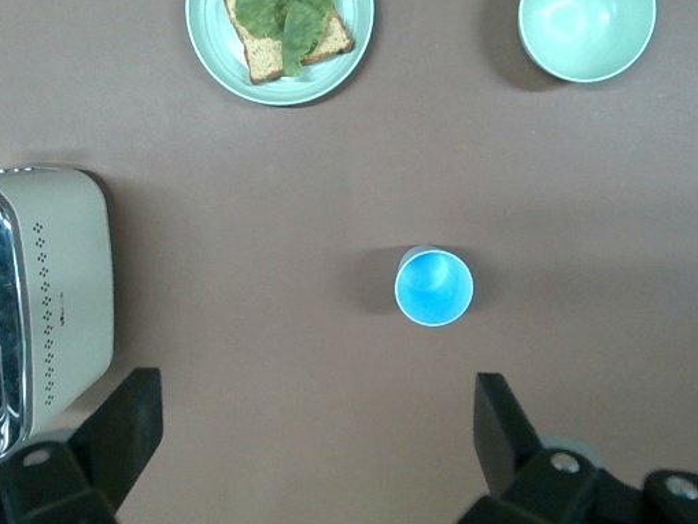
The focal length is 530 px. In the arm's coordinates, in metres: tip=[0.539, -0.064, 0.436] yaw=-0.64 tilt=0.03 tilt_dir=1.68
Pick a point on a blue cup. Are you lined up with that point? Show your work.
Blue cup: at (435, 283)
Where the gripper would land: (352, 229)
Offset right in the picture ≈ 0.092 m
Offset up in the picture ≈ -0.060 m
Picture right, in the arm's axes = (cos(yaw), sin(yaw)) = (cos(-0.64), sin(-0.64)) = (0.802, -0.597)
Picture up, in the arm's axes = (-sin(yaw), cos(yaw)) = (0.597, 0.802)
Move = offset right × picture right + offset up × picture up = 0.092 × (0.802, -0.597) + (-0.060) × (0.597, 0.802) = (0.038, -0.103) m
New position = tip + move = (0.539, -0.064) + (0.038, -0.103) = (0.577, -0.167) m
Distance to move = √(0.038² + (-0.103)²) = 0.110 m
Lined up (within 0.02 m)? 0.110 ≥ 0.02, so no
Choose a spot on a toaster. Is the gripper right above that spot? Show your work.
Toaster: at (11, 294)
Where the gripper would land: (352, 229)
Offset right in the picture ≈ -0.282 m
Offset up in the picture ≈ -0.030 m
Picture right, in the arm's axes = (cos(yaw), sin(yaw)) = (cos(-0.64), sin(-0.64)) = (0.802, -0.597)
Picture up, in the arm's axes = (-sin(yaw), cos(yaw)) = (0.597, 0.802)
Move = offset right × picture right + offset up × picture up = -0.282 × (0.802, -0.597) + (-0.030) × (0.597, 0.802) = (-0.244, 0.144) m
New position = tip + move = (0.539, -0.064) + (-0.244, 0.144) = (0.295, 0.080) m
Distance to move = √((-0.244)² + 0.144²) = 0.283 m
Lined up (within 0.02 m)? 0.283 ≥ 0.02, so no
